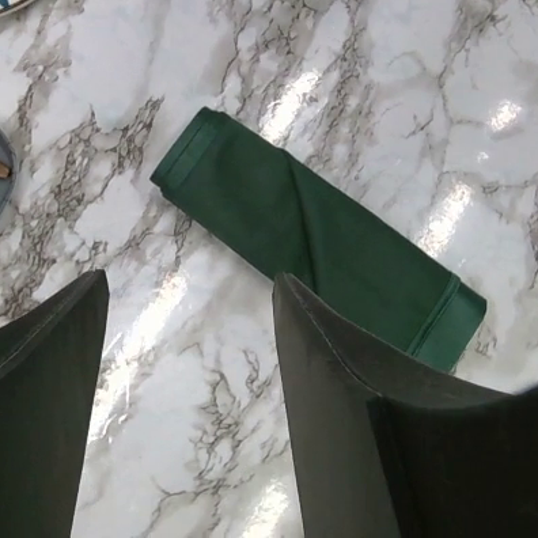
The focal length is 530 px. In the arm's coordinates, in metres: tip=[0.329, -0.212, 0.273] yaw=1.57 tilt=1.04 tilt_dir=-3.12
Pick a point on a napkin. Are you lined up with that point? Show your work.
Napkin: pixel (275, 212)
Going straight down, the gripper lands at: (215, 297)
Error right in the picture ≈ 0.044 m
Error up in the picture ≈ 0.061 m
Picture right, in the arm's axes = (cos(yaw), sin(yaw)) = (cos(1.57), sin(1.57)) = (0.001, 1.000)
Picture up, in the arm's axes = (-sin(yaw), cos(yaw)) = (-1.000, 0.001)
Move = error right × picture right + error up × picture up = 0.044 × (0.001, 1.000) + 0.061 × (-1.000, 0.001) = (-0.061, 0.044) m
Goal = tip + move = (0.329, -0.212) + (-0.061, 0.044) = (0.268, -0.168) m
Distance to move = √((-0.061)² + 0.044²) = 0.075 m
Lined up (within 0.02 m)? 0.075 ≥ 0.02, so no
